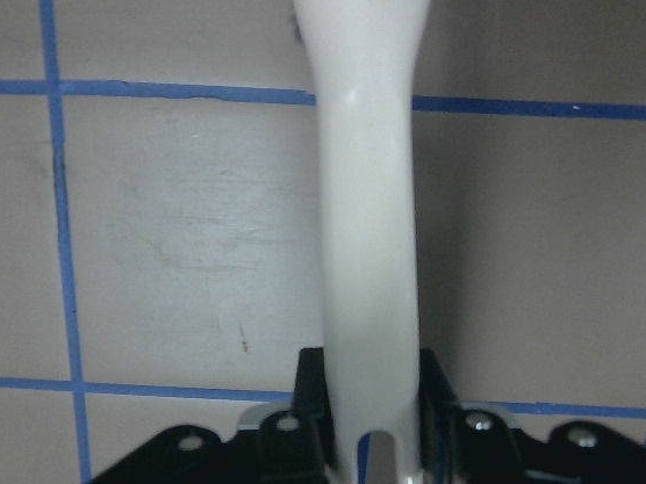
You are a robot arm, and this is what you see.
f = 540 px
**From this vantage point, how far off is the spot at (215,381)? Use a full sentence.**
From the look of it, the spot at (215,381) is 0.441 m from the camera.

**Camera distance of the spot at (607,35)? Use a full sentence.**
Seen from the camera, the spot at (607,35) lies at a depth of 0.358 m.

**What's the depth to the spot at (514,222)? Use a full sentence.**
The distance between the lens and the spot at (514,222) is 0.397 m.

